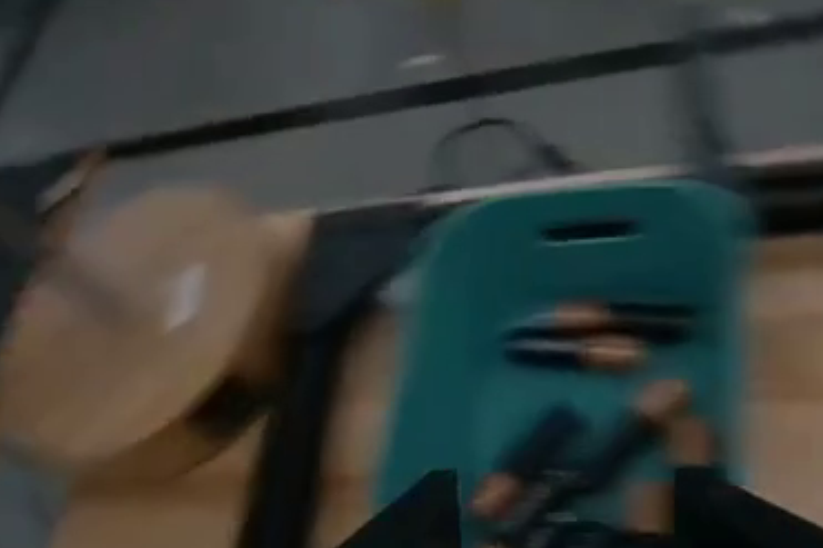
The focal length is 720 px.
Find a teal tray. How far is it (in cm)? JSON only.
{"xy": [500, 271], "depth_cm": 25.7}
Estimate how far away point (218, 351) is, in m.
0.285
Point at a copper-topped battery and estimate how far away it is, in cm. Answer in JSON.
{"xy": [653, 322], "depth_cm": 25.4}
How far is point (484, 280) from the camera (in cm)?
25.5
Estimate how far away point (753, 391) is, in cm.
24.8
